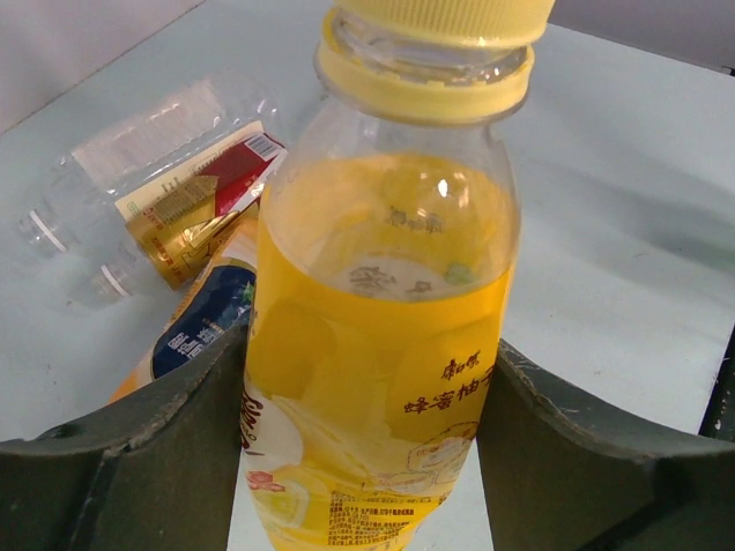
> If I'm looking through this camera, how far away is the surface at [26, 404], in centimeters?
36.6cm
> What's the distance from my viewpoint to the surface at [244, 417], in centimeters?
12.0cm
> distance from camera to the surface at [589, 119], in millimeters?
499mm
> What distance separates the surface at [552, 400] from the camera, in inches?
3.4in
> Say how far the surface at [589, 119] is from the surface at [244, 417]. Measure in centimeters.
49.6cm
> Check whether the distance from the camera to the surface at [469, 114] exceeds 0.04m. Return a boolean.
true
